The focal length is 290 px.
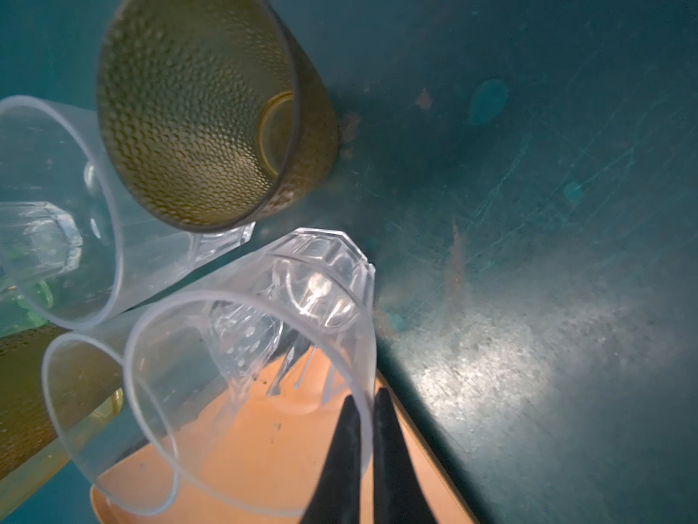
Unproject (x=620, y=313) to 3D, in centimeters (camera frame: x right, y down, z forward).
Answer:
(12.4, 2.2, 13.2)

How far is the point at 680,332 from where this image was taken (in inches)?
4.96

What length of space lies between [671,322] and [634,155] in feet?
0.232

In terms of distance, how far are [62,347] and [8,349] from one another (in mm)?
97

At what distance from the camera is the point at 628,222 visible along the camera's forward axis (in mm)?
122

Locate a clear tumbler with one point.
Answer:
[254, 399]

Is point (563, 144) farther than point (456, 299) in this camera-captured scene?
No

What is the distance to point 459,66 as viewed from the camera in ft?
0.421

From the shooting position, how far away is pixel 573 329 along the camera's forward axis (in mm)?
141

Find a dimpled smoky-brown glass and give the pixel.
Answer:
(189, 112)

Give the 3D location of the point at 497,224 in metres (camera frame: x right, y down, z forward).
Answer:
(0.073, -0.017, 0.140)

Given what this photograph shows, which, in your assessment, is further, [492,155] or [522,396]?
[522,396]

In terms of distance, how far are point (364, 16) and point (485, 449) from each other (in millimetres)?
227

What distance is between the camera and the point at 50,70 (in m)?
0.222

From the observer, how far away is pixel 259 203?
0.089 metres

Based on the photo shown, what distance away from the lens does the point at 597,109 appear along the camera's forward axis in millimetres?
115

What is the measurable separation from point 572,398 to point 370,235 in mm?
128

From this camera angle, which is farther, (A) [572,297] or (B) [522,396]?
(B) [522,396]

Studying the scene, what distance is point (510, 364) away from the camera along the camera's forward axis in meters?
0.156
